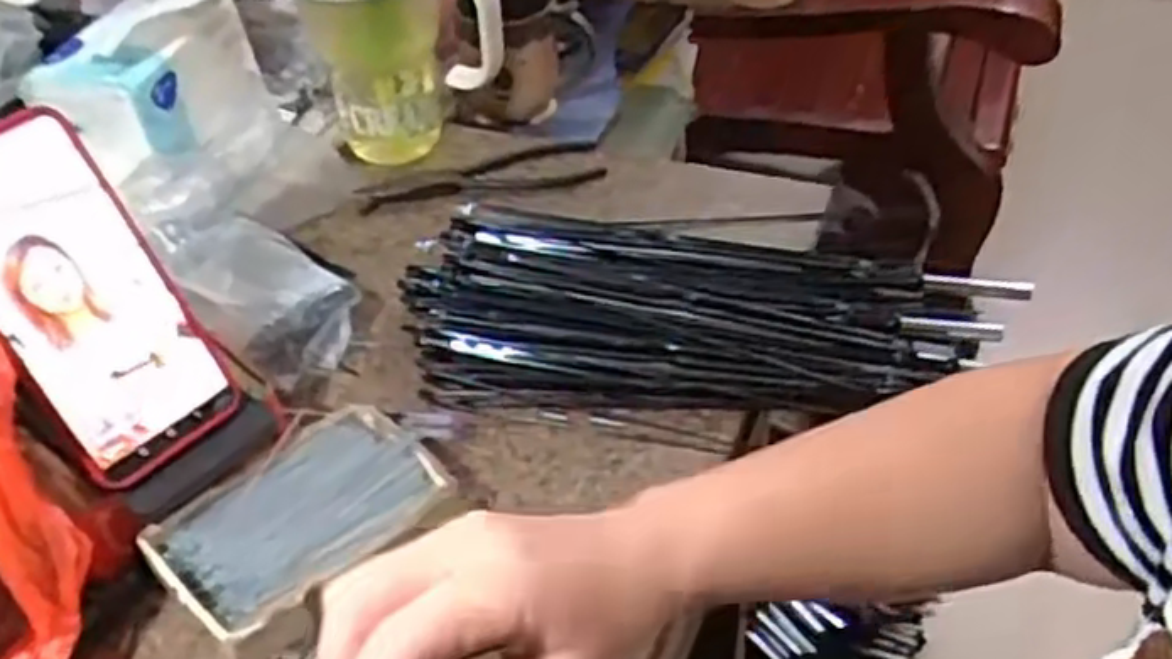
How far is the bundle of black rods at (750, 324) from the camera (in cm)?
63.4
